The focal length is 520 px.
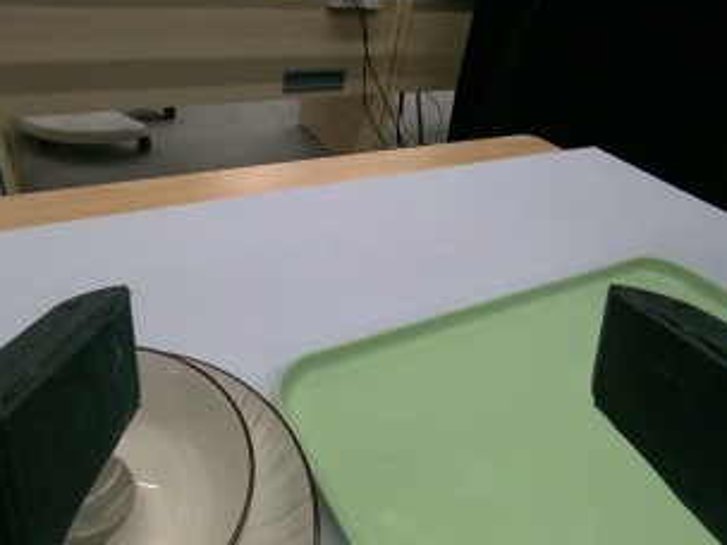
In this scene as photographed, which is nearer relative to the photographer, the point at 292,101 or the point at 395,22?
the point at 395,22

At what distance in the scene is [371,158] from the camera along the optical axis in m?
0.623

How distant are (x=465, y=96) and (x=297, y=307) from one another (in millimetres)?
1592

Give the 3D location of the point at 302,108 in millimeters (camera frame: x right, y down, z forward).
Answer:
(-266, -703, 2217)

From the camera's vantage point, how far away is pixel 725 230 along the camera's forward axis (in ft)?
1.847

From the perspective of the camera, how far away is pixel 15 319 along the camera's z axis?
30.4cm

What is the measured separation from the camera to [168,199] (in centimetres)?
48.0

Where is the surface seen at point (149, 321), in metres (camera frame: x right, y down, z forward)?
(-0.139, 0.032, 0.323)

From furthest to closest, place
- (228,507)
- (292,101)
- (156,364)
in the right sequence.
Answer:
(292,101) → (156,364) → (228,507)

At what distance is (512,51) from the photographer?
1.424 metres

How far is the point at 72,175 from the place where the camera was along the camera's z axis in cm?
162.2

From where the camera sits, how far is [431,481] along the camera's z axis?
0.265 metres

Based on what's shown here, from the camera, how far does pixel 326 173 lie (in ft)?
1.881

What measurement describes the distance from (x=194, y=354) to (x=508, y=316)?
0.726 ft

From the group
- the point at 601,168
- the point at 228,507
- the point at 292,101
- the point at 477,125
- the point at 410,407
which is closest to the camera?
the point at 228,507

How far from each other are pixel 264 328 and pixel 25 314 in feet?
0.501

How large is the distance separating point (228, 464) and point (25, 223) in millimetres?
342

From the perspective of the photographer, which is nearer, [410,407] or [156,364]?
[156,364]

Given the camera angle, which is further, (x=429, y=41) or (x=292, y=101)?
(x=292, y=101)

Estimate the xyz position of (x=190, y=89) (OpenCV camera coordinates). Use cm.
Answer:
(-49.4, -52.2, 143.7)

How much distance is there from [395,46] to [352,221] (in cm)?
136.1

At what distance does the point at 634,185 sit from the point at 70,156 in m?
1.745

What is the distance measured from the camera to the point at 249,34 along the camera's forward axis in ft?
4.680
